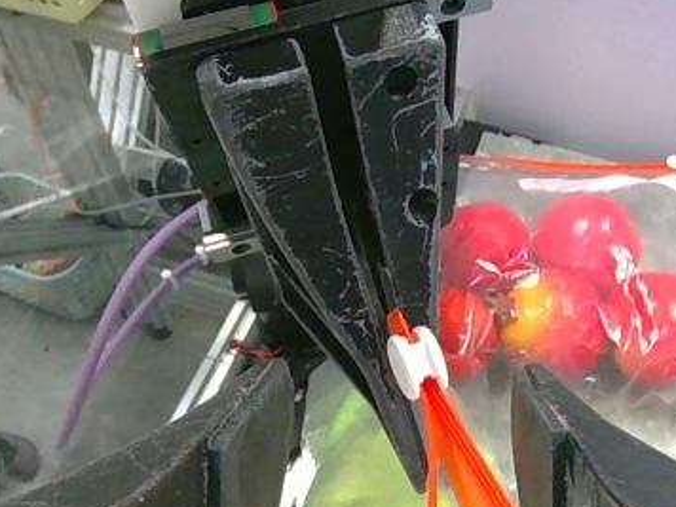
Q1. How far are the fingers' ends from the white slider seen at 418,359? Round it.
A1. 1 inch from the fingertips.

